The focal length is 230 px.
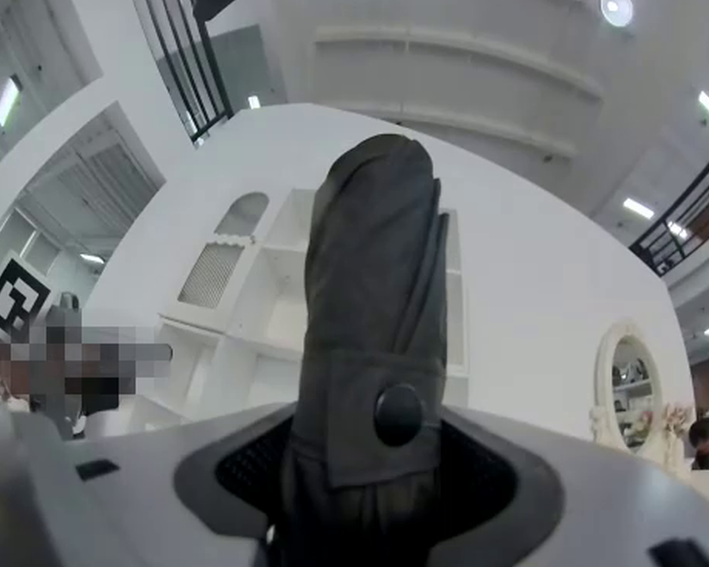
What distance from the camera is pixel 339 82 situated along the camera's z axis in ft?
12.553

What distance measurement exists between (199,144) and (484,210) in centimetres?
256.0

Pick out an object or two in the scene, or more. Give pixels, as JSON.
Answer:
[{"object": "umbrella", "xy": [373, 341]}]

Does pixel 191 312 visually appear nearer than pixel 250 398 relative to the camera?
Yes

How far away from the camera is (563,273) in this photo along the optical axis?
95.3cm

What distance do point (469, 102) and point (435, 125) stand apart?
2.732 feet

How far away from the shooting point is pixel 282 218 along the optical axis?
2.900ft

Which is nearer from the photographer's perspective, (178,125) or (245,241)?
(245,241)

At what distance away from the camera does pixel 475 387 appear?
28.61 inches

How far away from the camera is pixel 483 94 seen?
3386 mm

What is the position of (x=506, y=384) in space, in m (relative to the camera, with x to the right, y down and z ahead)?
(0.564, 0.377, 0.722)

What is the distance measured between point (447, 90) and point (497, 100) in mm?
1003

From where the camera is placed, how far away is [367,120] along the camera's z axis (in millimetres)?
1778

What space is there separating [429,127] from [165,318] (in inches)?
208.36

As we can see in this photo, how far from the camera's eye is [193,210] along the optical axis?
1.257m

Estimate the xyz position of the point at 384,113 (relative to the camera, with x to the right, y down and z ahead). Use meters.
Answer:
(0.588, -3.566, 4.211)

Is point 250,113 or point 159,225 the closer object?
point 159,225

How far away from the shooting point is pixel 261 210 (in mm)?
867
